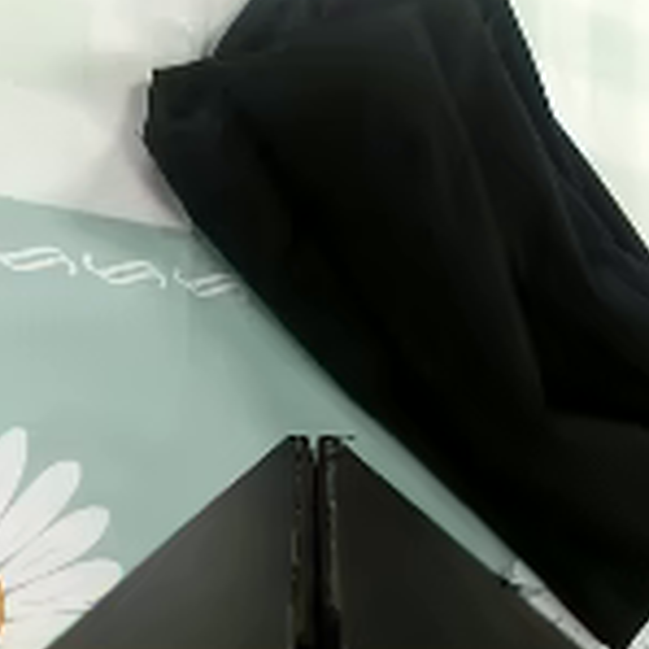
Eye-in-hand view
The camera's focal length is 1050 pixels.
### distance camera the surface at (132,555)
Roughly is fine.
Roughly 14 inches

### Give the depth of the surface at (102,254) relative to the camera. Roughly is fine.
Roughly 14 inches

### Distance, the surface at (429,328) to the surface at (41,2)? Roughly is fine.
Roughly 7 inches

### How far does the camera sit from the surface at (41,2)? Roughly is fine.
Roughly 14 inches

### Would you say the surface at (124,158) sits under 6.2 inches away from the camera? Reply YES or NO.
NO

### Which one is farther, camera-wise: the surface at (19,250) or the surface at (429,328)?
The surface at (429,328)

